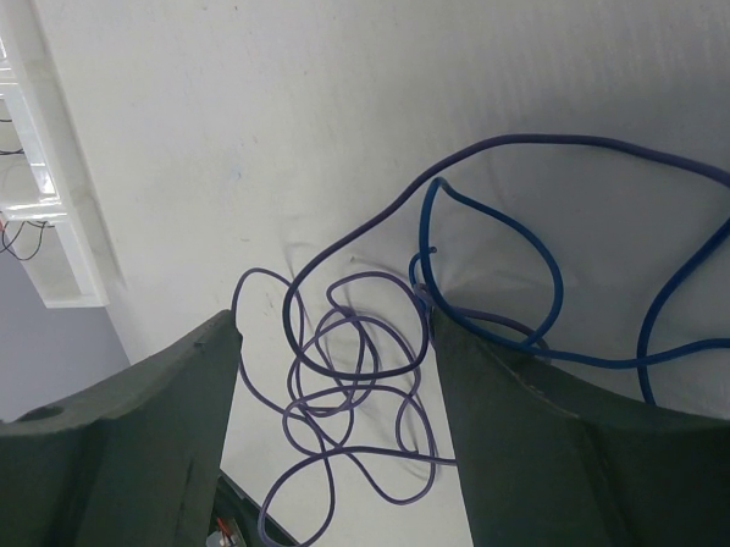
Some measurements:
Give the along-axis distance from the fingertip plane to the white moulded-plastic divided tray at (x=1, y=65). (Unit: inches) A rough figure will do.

Around 11 inches to go.

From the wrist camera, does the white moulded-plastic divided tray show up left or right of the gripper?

That's left.

